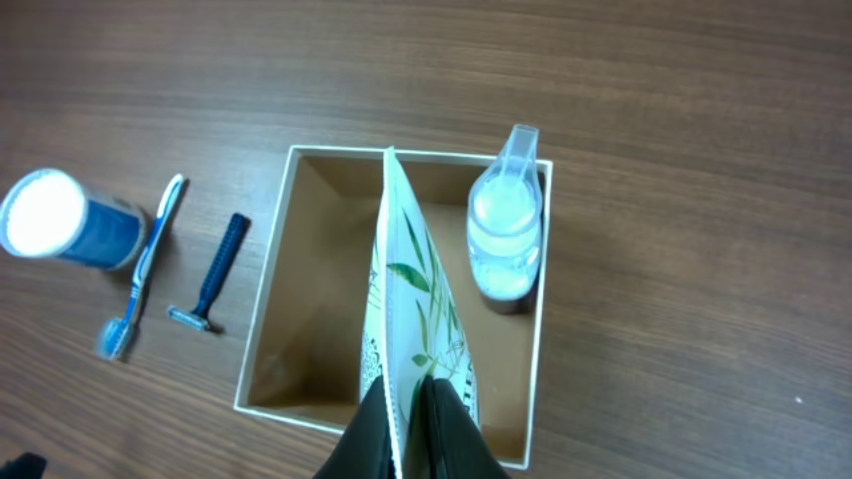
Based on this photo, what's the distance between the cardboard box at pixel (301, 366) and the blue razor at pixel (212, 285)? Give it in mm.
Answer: 129 mm
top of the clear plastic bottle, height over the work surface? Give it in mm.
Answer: 168 mm
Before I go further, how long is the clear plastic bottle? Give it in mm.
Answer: 88 mm
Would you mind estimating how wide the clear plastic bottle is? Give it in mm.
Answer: 34 mm
